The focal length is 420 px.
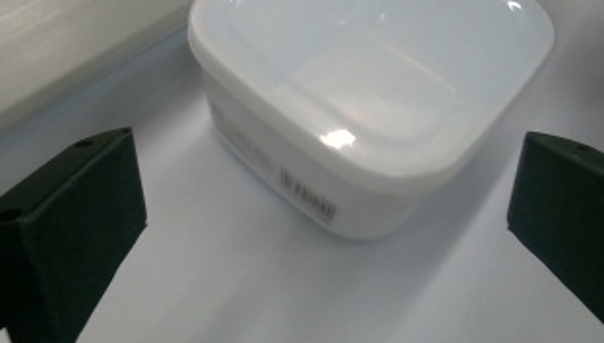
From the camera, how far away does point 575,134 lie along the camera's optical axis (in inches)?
8.77

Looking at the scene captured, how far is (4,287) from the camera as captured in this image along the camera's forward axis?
0.218 ft

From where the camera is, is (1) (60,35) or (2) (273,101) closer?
(2) (273,101)

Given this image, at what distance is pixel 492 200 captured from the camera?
0.645ft

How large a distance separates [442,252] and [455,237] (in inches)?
0.41

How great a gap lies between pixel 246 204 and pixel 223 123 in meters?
0.037

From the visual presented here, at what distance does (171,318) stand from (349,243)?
0.076 meters

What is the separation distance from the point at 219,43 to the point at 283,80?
0.088 feet

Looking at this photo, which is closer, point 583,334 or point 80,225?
point 80,225

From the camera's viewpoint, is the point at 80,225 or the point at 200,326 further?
the point at 200,326

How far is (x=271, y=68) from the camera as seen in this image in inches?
5.31

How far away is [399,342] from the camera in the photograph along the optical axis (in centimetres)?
16.0

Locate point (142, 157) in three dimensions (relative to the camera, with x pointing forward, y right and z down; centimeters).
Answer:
(18.9, -7.2, -0.6)

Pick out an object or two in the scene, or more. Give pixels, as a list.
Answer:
- container [372, 51]

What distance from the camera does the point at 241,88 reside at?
0.443 feet

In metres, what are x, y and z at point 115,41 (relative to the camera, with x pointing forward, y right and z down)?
(0.204, -0.092, -0.064)

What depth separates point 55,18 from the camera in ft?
0.682

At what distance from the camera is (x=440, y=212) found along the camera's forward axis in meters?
0.191
